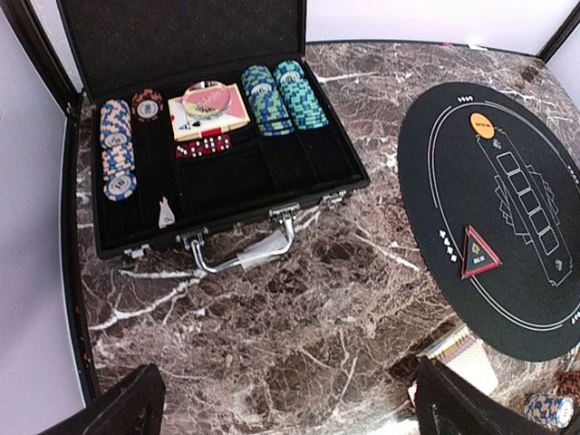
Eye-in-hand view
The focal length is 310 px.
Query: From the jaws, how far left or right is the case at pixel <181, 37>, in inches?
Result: Left: 5.0 in
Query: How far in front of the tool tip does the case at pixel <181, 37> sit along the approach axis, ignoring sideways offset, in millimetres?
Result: Around 322 mm
